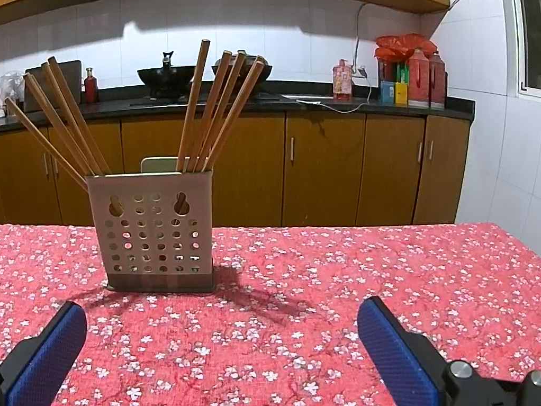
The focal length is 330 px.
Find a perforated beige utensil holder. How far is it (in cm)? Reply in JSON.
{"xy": [154, 214], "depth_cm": 33.1}
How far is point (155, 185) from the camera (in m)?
0.317
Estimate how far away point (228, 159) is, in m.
1.495
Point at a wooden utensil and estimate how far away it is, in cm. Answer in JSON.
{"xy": [195, 156], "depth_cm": 30.8}
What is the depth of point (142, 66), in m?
1.828
